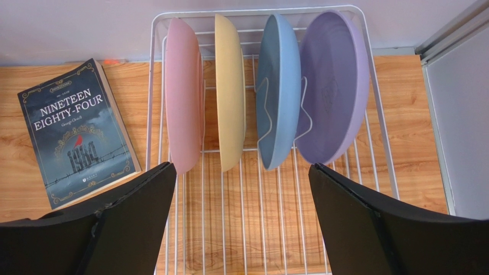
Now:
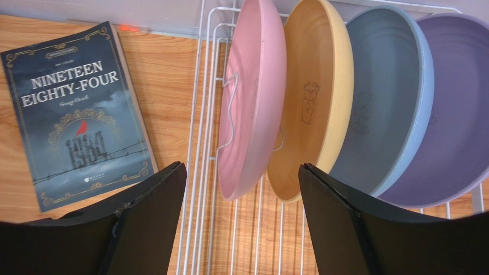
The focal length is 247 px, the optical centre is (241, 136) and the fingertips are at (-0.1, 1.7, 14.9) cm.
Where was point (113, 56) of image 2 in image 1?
[98, 83]
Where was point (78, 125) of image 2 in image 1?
[75, 139]
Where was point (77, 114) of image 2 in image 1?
[74, 130]
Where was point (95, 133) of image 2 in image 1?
[88, 143]
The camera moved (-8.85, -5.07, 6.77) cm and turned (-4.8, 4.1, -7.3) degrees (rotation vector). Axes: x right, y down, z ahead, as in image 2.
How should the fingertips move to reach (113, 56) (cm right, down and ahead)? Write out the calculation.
Same point in image 1: (98, 83)
Lens distortion: small
With the camera's turn undone = (98, 83) rotated by (4.8, -4.1, 7.3) degrees = (79, 38)
Disparity in x = 79 - 113 = -34 px
Pixels from centre = 79 - 241 = -162 px
Depth = (focal length × move right - pixels from centre × move ahead) / disparity = (247 × (-8.85) - (-162) × 6.77) / (-34) = (-2185.95 - (-1096.74)) / (-34) = -1089.21 / (-34) = 32.0 cm
Right of the camera ≈ -16.7 cm
Down from the camera ≈ -10.5 cm
From the fingertips = (right, down, depth) - fingertips = (-16.7, -10.5, 32.0) - (-0.1, 1.7, 14.9) = (-16.6, -12.2, 17.1) cm
Would the fingertips close on that exact spot? no
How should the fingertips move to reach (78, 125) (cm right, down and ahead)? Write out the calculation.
Same point in image 1: (75, 139)
Lens distortion: small
With the camera's turn undone = (75, 139) rotated by (4.8, -4.1, 7.3) degrees = (49, 94)
Disparity in y = 94 - 125 = -31 px
Pixels from centre = 94 - 136 = -42 px
Depth = (focal length × move down - pixels from centre × move ahead) / disparity = (247 × (-5.07) - (-42) × 6.77) / (-31) = (-1252.29 - (-284.34)) / (-31) = -967.95 / (-31) = 31.2 cm
Right of the camera ≈ -20.9 cm
Down from the camera ≈ -1.4 cm
From the fingertips = (right, down, depth) - fingertips = (-20.9, -1.4, 31.2) - (-0.1, 1.7, 14.9) = (-20.8, -3.1, 16.3) cm
Would the fingertips close on that exact spot? no
